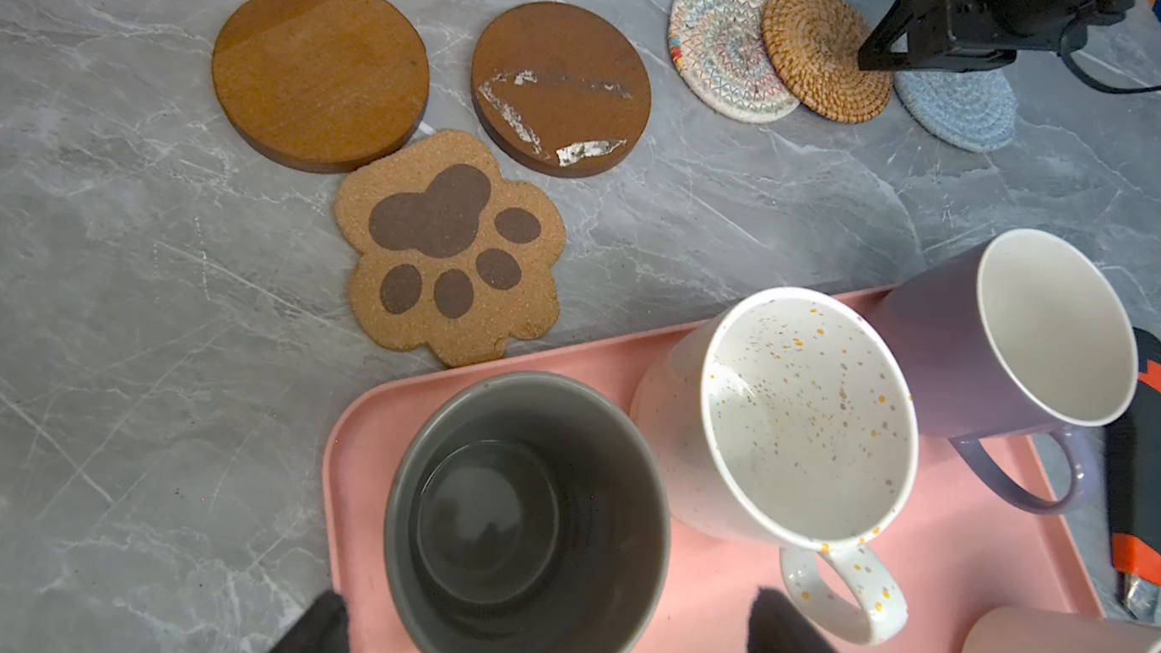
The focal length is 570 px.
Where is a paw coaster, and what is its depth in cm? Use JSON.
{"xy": [456, 235], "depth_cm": 30.0}
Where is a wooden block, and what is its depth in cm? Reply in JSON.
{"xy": [321, 73], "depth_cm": 30.4}
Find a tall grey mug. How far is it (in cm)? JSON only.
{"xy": [1058, 365], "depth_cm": 28.5}
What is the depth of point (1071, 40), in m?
0.315
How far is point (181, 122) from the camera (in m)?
0.290
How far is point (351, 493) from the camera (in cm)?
25.4
